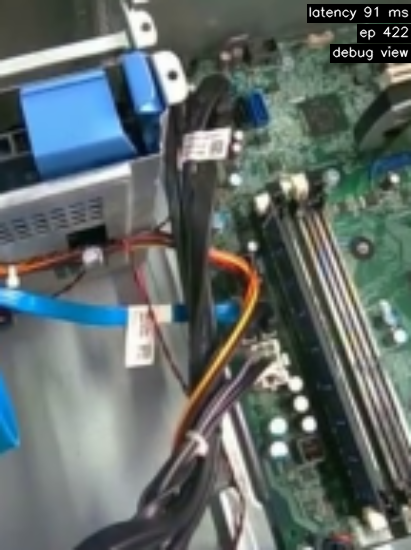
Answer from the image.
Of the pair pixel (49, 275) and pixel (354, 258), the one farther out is pixel (354, 258).
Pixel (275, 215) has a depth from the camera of 304 mm.
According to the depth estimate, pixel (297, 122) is 349 mm from the camera.
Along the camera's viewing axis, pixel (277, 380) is 297 mm out.
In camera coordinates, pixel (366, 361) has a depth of 320 mm.
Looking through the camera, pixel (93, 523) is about 315 mm away.
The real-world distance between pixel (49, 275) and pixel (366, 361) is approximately 149 mm.
